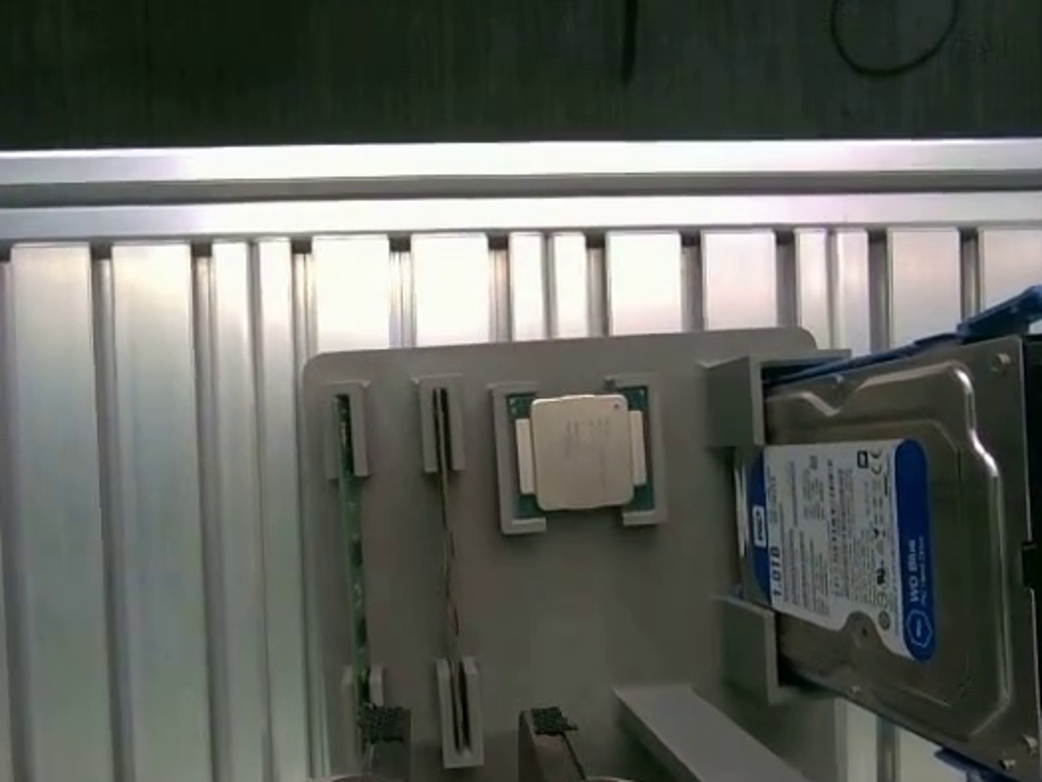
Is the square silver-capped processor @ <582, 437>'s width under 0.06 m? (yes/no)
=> Yes
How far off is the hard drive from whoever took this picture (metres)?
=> 0.207
